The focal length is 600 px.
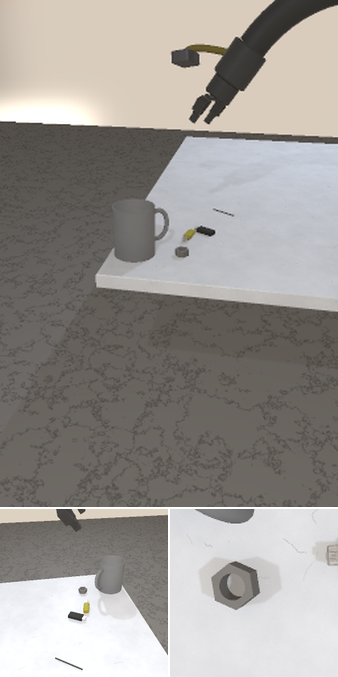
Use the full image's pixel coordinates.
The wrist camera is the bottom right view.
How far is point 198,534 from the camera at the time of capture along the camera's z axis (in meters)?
0.39

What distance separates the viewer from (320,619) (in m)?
0.38

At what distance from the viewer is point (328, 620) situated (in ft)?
1.23

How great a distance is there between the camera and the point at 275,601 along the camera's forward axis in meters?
0.38

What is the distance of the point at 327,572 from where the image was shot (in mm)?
370

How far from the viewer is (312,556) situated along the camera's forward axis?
372mm
